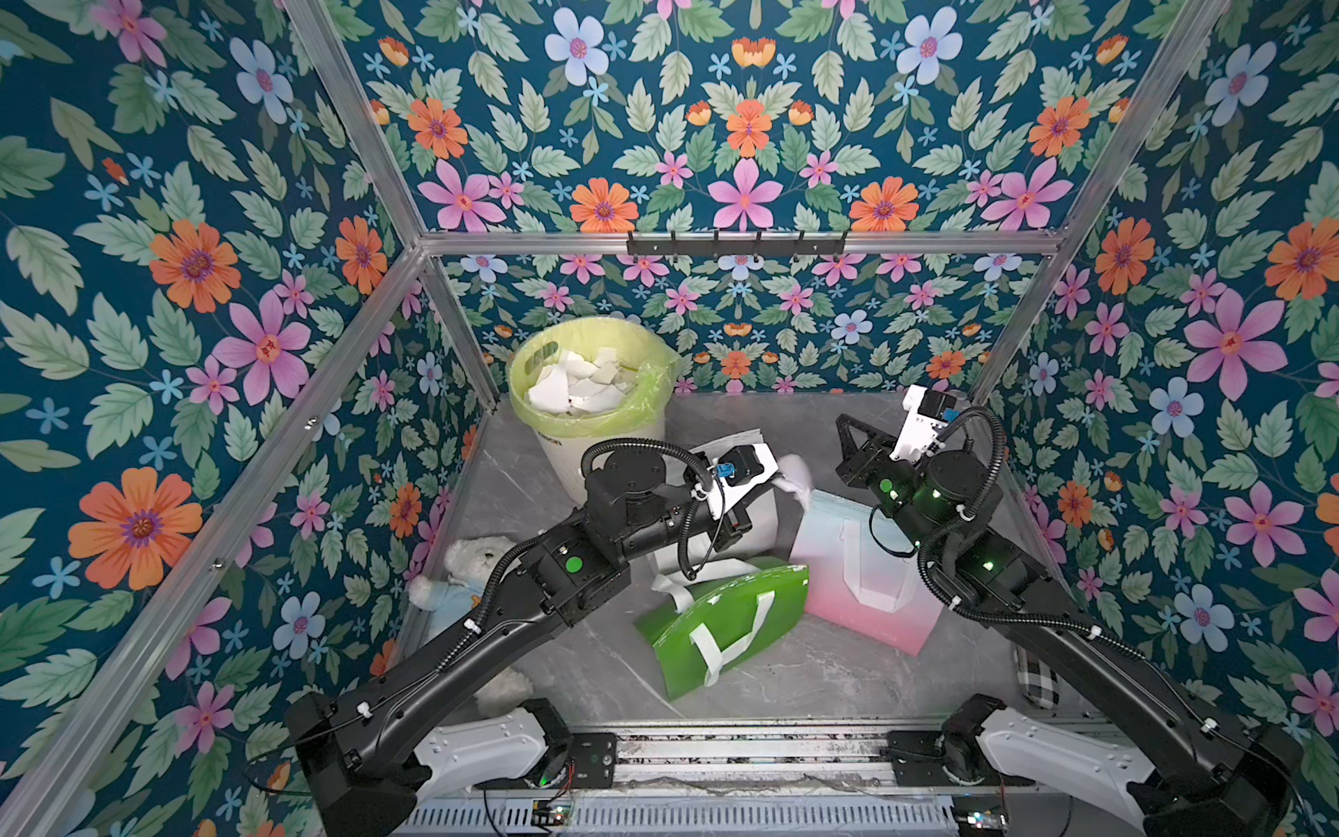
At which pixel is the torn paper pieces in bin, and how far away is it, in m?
(600, 384), 0.907 m
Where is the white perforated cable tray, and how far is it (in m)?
(878, 816), 0.713 m
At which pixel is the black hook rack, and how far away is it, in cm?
(711, 248), 93.8 cm
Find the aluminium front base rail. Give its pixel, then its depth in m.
(674, 766), 0.764 m
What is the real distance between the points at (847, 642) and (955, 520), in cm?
45.8
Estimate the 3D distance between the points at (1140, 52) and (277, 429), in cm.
130.7
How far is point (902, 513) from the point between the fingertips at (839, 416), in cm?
16.3
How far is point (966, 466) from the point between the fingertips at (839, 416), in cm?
20.1
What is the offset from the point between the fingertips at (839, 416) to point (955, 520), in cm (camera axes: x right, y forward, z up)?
6.1, -19.3, -10.9
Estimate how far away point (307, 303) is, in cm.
72.1
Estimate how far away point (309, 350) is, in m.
0.727
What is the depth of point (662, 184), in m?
0.877
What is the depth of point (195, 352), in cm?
56.6
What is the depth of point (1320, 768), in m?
0.576
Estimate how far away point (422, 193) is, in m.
0.894
